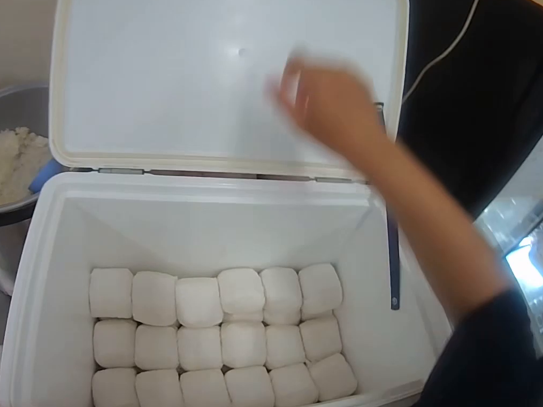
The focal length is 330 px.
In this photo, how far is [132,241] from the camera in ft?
1.47

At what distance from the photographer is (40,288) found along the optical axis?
273mm

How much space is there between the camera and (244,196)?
0.45 meters

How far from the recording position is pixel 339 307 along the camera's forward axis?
55.9 cm

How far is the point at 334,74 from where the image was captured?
0.27 metres

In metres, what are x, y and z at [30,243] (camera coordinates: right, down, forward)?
(-0.259, 0.046, 0.286)

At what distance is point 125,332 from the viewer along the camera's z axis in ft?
1.50

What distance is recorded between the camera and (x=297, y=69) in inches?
11.50

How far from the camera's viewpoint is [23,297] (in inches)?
9.84

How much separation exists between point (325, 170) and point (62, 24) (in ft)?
1.33

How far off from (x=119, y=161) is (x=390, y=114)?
391 millimetres

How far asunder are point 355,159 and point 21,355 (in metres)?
0.36

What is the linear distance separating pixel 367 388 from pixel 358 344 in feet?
0.25

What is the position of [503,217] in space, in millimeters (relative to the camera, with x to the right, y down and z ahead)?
(778, 51, 903)

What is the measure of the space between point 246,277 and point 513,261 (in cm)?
265.0

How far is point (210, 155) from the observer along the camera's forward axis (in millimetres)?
407

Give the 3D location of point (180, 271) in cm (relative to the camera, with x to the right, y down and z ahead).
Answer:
(-14.2, 10.7, 50.0)
